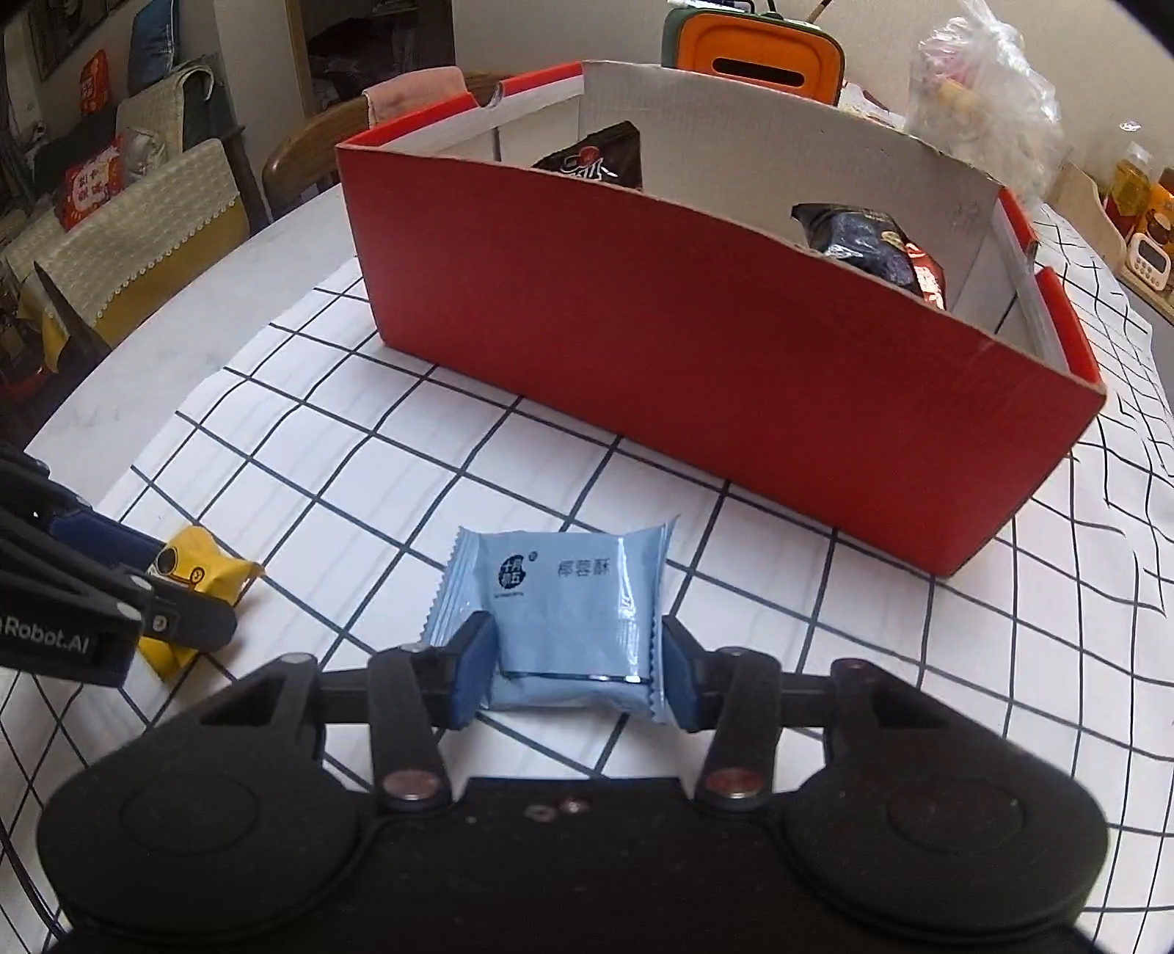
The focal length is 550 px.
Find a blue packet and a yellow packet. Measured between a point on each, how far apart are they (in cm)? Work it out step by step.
Blue packet: pixel (565, 609), depth ≈ 13.8 cm
Yellow packet: pixel (197, 573), depth ≈ 15.2 cm
Gap in the image plane ≈ 12.5 cm
Depth gap = 15.2 - 13.8 = 1.4 cm
Distance = √(gap in the image plane² + depth gap²) = √(12.5² + 1.4²) = 12.6 cm
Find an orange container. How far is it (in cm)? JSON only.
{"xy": [756, 52], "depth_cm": 40.1}
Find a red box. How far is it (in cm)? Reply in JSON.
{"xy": [698, 352], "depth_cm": 16.3}
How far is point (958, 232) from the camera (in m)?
0.235
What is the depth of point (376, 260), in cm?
20.6
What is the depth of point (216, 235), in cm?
136.0
